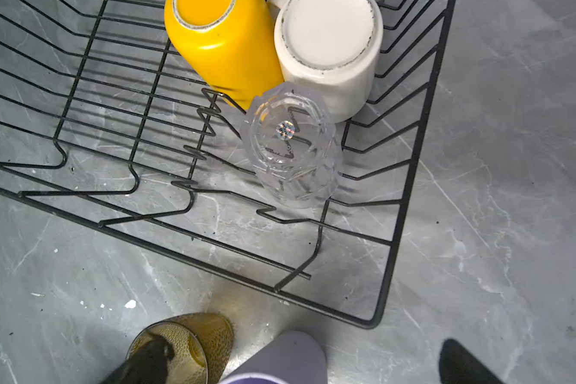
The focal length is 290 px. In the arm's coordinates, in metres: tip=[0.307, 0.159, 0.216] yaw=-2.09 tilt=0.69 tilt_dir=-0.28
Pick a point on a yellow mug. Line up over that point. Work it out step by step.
Yellow mug: at (218, 17)
Spot straight below the gripper: (334, 283)
Gap right in the image: about -0.071 m
Gap up in the image: about 0.186 m
Image right, in the arm's axes = (cos(yaw), sin(yaw)) = (cos(-2.09), sin(-2.09)) = (-0.496, -0.868)
Image up, in the arm's axes = (-sin(yaw), cos(yaw)) = (0.868, -0.496)
Move = gap right * image right + gap up * image up = -0.071 * (-0.496, -0.868) + 0.186 * (0.868, -0.496) = (0.197, -0.031) m
New position = tip + move = (0.307, 0.159) + (0.197, -0.031) = (0.504, 0.128) m
Length of the move = sqrt(0.197^2 + (-0.031)^2) = 0.199 m
Lined up already (within 0.02 m)? 0.199 >= 0.02, so no
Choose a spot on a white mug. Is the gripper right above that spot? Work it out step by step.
White mug: at (329, 19)
Spot straight below the gripper: (334, 283)
Gap right in the image: about 0.009 m
Gap up in the image: about 0.188 m
Image right, in the arm's axes = (cos(yaw), sin(yaw)) = (cos(-2.09), sin(-2.09)) = (-0.496, -0.868)
Image up, in the arm's axes = (-sin(yaw), cos(yaw)) = (0.868, -0.496)
Move = gap right * image right + gap up * image up = 0.009 * (-0.496, -0.868) + 0.188 * (0.868, -0.496) = (0.159, -0.101) m
New position = tip + move = (0.307, 0.159) + (0.159, -0.101) = (0.466, 0.058) m
Length of the move = sqrt(0.159^2 + (-0.101)^2) = 0.188 m
Lined up (within 0.02 m)? 0.188 >= 0.02, so no
